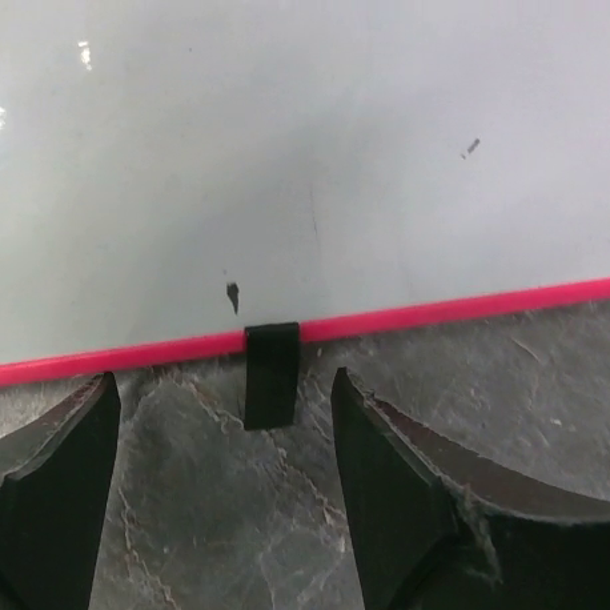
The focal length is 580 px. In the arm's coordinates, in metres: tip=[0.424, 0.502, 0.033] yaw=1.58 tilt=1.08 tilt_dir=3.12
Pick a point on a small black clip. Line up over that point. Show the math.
Small black clip: pixel (272, 374)
Where the gripper would land: (222, 391)
Gap right in the picture: about 0.011 m
Gap up in the picture: about 0.002 m
Picture right, in the arm's axes = (cos(yaw), sin(yaw)) = (cos(1.58), sin(1.58)) = (-0.009, 1.000)
Picture up, in the arm's axes = (-sin(yaw), cos(yaw)) = (-1.000, -0.009)
Move = gap right * picture right + gap up * picture up = 0.011 * (-0.009, 1.000) + 0.002 * (-1.000, -0.009) = (-0.002, 0.011) m
New position = tip + move = (0.424, 0.502) + (-0.002, 0.011) = (0.422, 0.513) m
Length of the move = sqrt((-0.002)^2 + 0.011^2) = 0.011 m
Lined up before moving (within 0.02 m)? 0.011 < 0.02, so yes
